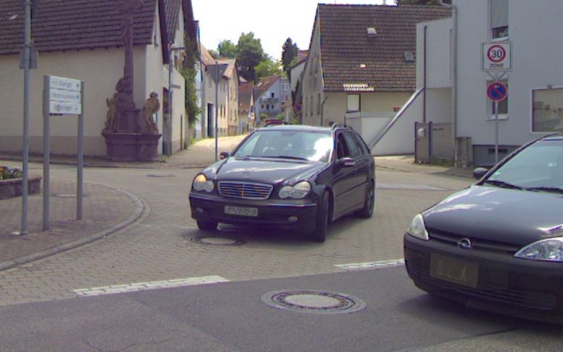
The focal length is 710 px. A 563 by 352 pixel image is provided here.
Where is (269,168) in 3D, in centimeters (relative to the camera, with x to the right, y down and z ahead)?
(-17, -10, 870)

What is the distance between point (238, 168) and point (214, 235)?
819 mm

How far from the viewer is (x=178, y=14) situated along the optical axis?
4700 centimetres

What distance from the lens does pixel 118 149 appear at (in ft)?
77.9

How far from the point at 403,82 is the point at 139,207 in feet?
120

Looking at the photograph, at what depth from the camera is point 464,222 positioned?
647 cm

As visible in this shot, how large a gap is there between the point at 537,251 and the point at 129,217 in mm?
5534

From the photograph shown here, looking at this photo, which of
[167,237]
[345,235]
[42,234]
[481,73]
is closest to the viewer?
[42,234]

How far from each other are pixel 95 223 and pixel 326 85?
3686 centimetres

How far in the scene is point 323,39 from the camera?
47.5 meters

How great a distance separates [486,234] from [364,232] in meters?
3.44

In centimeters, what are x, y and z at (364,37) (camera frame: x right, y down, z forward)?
(537, -883, 4801)

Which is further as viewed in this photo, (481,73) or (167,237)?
(481,73)

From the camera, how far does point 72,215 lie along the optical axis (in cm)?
920

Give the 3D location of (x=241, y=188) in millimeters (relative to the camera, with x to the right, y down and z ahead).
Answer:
(-498, 149, 8662)

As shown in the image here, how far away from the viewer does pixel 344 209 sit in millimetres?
11789

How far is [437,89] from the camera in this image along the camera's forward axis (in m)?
38.1

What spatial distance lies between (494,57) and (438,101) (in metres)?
14.4

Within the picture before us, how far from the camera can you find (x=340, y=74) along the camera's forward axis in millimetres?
45509

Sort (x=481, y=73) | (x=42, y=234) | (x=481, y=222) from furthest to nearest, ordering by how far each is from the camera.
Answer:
(x=481, y=73)
(x=42, y=234)
(x=481, y=222)

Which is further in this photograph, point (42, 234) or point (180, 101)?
point (180, 101)

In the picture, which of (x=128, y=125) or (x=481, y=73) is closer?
(x=128, y=125)

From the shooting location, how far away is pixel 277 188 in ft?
29.2
